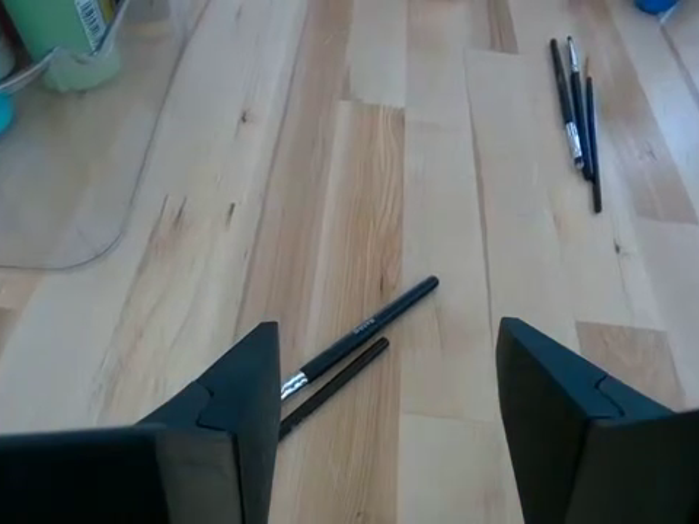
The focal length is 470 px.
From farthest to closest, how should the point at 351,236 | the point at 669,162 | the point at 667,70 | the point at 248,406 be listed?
the point at 667,70 → the point at 669,162 → the point at 351,236 → the point at 248,406

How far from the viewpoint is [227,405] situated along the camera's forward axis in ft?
0.227

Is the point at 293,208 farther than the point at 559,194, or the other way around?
the point at 559,194

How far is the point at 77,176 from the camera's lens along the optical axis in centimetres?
25.7

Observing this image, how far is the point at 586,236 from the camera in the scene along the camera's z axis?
268mm

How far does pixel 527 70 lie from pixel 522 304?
0.204 metres

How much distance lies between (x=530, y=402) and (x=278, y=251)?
0.175 metres

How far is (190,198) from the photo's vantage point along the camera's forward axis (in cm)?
25.6

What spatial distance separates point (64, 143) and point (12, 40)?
0.067m

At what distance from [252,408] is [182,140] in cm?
24.4

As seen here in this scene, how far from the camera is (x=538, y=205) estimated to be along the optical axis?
0.278 metres

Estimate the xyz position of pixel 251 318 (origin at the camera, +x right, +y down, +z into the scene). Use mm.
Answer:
(-46, 26, 220)

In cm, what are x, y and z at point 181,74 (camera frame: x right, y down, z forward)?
(-11.3, -12.6, 31.3)

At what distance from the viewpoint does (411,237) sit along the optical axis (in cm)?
25.6

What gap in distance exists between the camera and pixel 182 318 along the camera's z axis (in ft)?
0.712

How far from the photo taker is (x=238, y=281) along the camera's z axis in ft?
0.758

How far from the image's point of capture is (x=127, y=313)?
21.6 centimetres

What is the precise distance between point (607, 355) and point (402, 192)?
0.439 ft

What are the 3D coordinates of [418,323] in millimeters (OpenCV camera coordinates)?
(33, 30, 228)

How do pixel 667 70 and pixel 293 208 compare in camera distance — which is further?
pixel 667 70

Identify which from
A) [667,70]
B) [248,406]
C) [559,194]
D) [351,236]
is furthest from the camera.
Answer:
[667,70]

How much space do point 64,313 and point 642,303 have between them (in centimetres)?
28.5

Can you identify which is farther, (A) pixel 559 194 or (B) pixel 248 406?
(A) pixel 559 194
